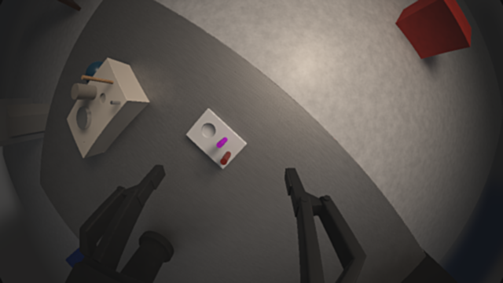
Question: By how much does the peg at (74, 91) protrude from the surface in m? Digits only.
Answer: 0.044

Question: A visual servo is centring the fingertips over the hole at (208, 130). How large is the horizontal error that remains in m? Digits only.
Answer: 0.051

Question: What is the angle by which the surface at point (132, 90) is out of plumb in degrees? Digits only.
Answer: 0

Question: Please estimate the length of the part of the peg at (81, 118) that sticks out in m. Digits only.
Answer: 0.011

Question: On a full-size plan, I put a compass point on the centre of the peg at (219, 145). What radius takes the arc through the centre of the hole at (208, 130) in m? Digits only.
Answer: 0.031

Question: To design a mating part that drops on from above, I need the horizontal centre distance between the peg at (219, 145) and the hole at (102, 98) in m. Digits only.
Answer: 0.222

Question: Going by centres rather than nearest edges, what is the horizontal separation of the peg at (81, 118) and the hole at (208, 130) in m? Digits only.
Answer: 0.236

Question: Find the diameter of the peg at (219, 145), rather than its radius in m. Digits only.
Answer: 0.008

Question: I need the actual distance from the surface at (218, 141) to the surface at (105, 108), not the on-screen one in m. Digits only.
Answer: 0.205

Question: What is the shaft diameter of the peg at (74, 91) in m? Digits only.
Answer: 0.026

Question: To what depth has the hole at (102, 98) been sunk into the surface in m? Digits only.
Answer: 0.006

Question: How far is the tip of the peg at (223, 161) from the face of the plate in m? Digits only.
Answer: 0.047

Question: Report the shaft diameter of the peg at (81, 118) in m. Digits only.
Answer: 0.041

